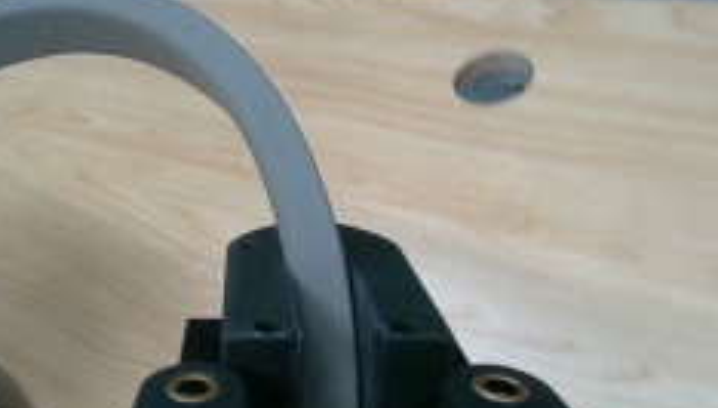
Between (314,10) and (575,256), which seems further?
(314,10)

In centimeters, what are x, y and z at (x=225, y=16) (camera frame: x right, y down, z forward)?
(-12.2, -16.9, 60.4)

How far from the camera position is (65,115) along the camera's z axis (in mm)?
584

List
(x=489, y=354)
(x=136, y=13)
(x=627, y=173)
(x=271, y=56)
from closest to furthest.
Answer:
(x=136, y=13) < (x=489, y=354) < (x=627, y=173) < (x=271, y=56)

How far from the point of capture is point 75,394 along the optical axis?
0.389 metres

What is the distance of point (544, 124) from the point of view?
1.410ft

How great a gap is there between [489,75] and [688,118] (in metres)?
0.121

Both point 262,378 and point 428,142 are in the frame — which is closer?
point 262,378

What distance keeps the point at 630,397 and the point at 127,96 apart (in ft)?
1.480

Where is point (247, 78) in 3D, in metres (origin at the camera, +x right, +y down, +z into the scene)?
(-0.017, -0.019, 0.100)

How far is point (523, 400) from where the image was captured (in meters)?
0.070

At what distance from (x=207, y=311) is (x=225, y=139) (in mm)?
150

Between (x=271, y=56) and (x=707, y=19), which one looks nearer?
(x=707, y=19)

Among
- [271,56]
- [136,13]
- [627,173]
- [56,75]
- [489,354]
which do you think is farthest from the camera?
[56,75]

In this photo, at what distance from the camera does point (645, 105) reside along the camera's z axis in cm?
41.9

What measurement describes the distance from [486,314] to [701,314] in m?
0.094

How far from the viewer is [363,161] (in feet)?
1.475

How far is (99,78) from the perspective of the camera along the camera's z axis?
0.604 meters

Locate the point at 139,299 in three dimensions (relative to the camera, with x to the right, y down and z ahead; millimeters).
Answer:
(-146, 63, 425)

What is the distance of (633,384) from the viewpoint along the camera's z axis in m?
0.321

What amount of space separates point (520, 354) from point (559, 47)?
219 millimetres

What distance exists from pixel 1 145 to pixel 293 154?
58.9cm

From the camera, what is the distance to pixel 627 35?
458mm
